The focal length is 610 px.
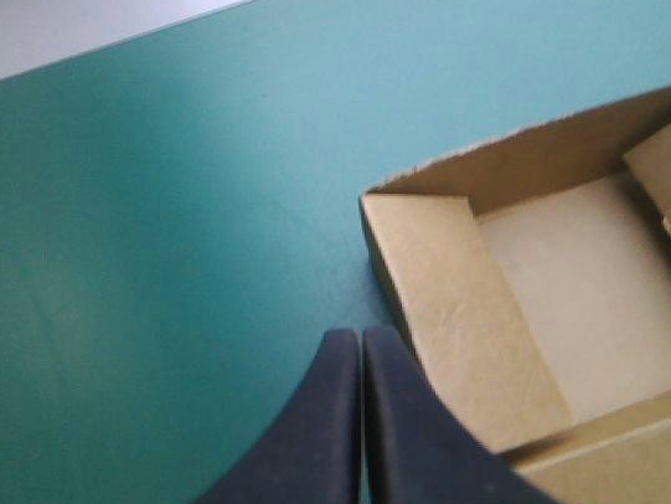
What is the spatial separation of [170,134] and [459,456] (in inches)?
19.73

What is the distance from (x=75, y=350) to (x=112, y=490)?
10.4 cm

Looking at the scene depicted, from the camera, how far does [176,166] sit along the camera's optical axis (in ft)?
1.708

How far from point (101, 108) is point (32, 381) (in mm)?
239

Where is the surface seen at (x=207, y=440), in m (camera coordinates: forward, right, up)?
(0.436, -0.087, -0.128)

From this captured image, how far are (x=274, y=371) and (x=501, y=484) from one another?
0.391 metres

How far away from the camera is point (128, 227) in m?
0.502

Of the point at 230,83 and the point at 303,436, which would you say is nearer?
the point at 303,436

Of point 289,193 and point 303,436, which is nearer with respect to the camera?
point 303,436

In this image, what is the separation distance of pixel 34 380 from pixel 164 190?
0.558ft

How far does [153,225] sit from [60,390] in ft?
0.451

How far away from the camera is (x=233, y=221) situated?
19.61 inches

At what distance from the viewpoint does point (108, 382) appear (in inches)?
18.10

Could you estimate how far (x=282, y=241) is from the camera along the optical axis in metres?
0.489

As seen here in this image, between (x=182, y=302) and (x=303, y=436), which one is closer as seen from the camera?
(x=303, y=436)

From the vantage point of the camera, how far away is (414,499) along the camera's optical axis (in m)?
0.066

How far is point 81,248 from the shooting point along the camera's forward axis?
50.0cm

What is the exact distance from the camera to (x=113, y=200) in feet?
1.683

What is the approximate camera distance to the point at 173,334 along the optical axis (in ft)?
1.533

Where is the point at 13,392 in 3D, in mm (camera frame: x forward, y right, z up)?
(462, -232, -101)

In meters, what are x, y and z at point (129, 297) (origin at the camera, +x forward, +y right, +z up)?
(0.480, -0.157, -0.034)
